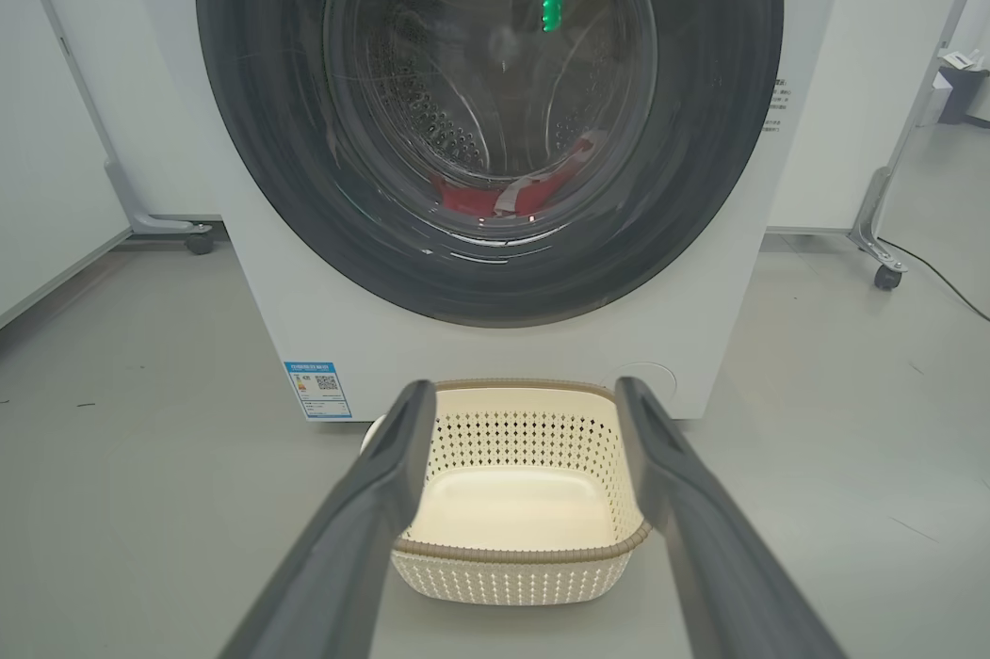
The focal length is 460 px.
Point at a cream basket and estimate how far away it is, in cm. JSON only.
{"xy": [523, 535], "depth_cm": 48.7}
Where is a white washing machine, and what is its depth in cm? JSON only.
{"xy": [494, 147], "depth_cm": 46.1}
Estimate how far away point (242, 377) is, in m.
0.715
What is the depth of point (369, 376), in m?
0.553
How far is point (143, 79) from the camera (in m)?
0.859
